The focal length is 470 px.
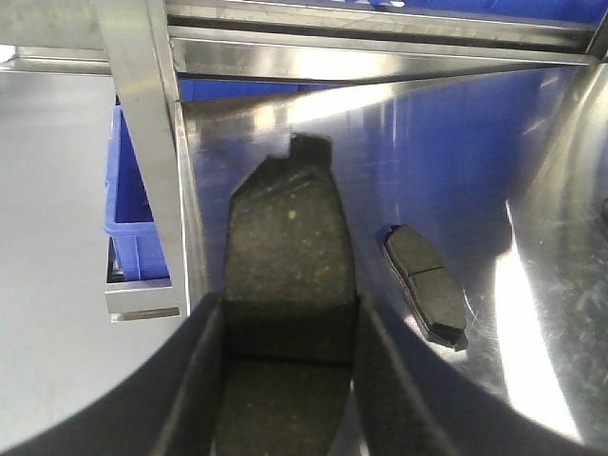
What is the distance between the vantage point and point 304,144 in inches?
4.71

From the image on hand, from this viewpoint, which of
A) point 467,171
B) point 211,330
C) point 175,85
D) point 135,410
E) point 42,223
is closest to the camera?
point 135,410

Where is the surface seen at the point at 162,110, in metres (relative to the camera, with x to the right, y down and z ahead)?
(-0.144, -0.108, 0.523)

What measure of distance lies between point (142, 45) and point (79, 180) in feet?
4.096

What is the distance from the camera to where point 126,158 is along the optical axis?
36.62 inches

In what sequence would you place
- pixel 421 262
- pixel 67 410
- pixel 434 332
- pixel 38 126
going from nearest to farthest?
pixel 434 332 < pixel 421 262 < pixel 67 410 < pixel 38 126

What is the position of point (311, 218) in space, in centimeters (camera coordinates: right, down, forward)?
(0.4, 0.3, 11.5)

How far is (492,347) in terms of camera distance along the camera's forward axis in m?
0.336

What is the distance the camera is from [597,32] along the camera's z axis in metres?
0.640

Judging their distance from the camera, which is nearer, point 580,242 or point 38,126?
point 580,242

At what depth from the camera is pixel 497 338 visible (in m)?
0.341

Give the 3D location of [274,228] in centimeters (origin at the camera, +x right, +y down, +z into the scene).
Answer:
(-0.5, 0.5, 11.6)

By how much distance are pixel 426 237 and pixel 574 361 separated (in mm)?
137

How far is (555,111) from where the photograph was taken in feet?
1.797

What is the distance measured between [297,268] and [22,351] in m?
1.277

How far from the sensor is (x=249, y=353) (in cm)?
11.6

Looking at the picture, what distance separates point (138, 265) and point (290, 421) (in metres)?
0.795

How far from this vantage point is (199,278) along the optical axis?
36.5 centimetres

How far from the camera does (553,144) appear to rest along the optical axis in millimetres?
503

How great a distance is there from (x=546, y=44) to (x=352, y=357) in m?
0.693

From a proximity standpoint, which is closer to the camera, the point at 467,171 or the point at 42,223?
the point at 467,171

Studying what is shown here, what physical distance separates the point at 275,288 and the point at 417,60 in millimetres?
521

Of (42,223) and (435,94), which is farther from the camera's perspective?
(42,223)
